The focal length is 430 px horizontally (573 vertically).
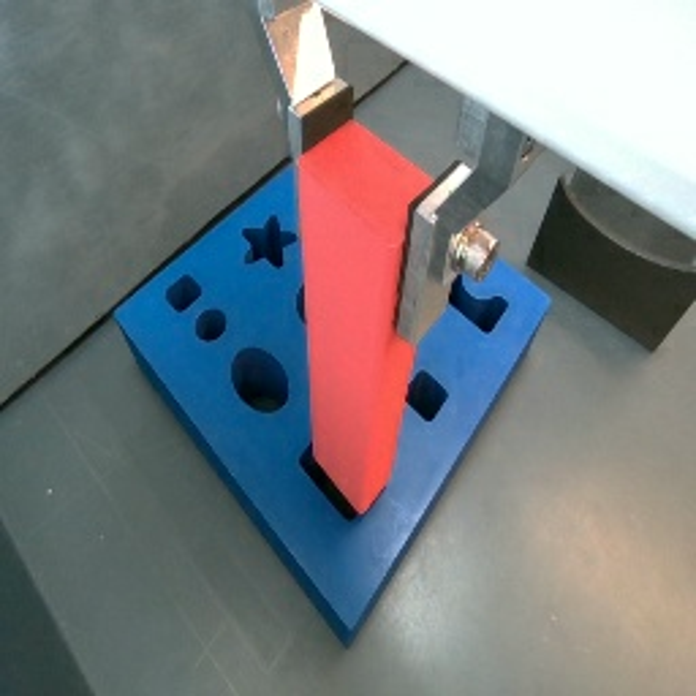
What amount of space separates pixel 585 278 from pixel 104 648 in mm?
417

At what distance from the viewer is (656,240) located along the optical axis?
0.392 meters

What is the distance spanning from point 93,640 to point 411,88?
53.4cm

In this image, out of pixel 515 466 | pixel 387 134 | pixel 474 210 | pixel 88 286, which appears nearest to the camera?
pixel 474 210

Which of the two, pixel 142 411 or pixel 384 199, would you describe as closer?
pixel 384 199

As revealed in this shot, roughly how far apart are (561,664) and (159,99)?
1.469 ft

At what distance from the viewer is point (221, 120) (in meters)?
0.418

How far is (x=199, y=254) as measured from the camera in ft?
1.090

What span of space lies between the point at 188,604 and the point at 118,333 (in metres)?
0.187

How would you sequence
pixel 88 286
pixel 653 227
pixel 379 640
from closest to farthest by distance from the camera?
pixel 379 640 < pixel 88 286 < pixel 653 227

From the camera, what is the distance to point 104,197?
35.7 cm

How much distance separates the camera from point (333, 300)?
0.152 m

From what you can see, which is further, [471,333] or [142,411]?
[142,411]

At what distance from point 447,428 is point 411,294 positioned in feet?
0.518

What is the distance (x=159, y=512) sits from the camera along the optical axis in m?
0.292

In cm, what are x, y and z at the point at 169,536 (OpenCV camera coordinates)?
(-11.4, 9.4, 28.5)

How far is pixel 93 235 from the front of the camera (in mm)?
354

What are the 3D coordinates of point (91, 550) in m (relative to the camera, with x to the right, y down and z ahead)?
(-0.165, 0.100, 0.280)

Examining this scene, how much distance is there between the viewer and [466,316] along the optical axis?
338 millimetres

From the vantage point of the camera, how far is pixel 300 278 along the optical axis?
324mm

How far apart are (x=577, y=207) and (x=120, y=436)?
38.6 cm

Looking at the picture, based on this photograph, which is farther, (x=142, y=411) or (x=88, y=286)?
(x=88, y=286)

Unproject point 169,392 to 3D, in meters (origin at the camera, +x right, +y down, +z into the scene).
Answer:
(-0.113, 0.021, 0.282)
